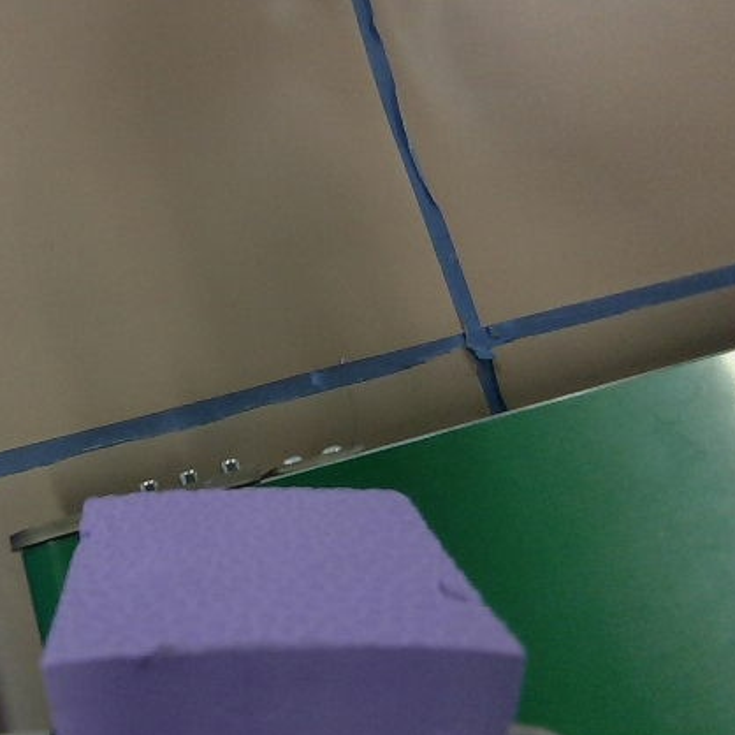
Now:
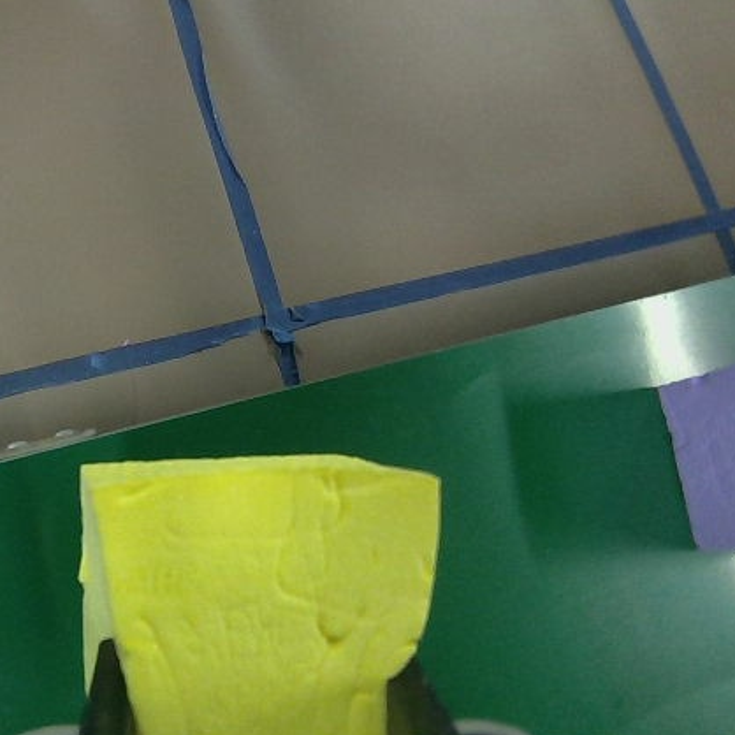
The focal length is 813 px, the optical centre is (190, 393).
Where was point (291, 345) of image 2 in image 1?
[490, 361]
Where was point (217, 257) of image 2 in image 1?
[419, 280]
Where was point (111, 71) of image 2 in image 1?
[314, 110]
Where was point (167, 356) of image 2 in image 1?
[380, 373]
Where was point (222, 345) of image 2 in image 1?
[429, 362]
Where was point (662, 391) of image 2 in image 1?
out of view
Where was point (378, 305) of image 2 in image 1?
[571, 321]
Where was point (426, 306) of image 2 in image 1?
[615, 322]
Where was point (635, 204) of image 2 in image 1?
out of view
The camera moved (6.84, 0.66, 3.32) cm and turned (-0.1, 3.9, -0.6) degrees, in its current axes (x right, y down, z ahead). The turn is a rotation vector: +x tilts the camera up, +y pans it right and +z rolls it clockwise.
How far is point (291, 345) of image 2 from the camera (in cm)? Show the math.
Same point in image 1: (490, 361)
Lens distortion: small
Corrected for the turn = (490, 361) rotated by (0.1, -3.9, 0.6) degrees = (429, 363)
Disparity in x = 429 − 291 = 138 px
Pixels from centre = 429 − 190 = 239 px
Depth = (focal length × move right − pixels from centre × move ahead) / disparity = (813 × 6.84 − 239 × 3.32) / 138 = (5560.92 − 793.48) / 138 = 4767.44 / 138 = 34.5 cm
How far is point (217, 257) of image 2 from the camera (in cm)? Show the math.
Same point in image 1: (419, 280)
Lens distortion: small
Corrected for the turn = (419, 280) rotated by (0.1, -3.9, 0.6) degrees = (362, 283)
Disparity in x = 362 − 217 = 145 px
Pixels from centre = 362 − 190 = 172 px
Depth = (focal length × move right − pixels from centre × move ahead) / disparity = (813 × 6.84 − 172 × 3.32) / 145 = (5560.92 − 571.04) / 145 = 4989.88 / 145 = 34.4 cm
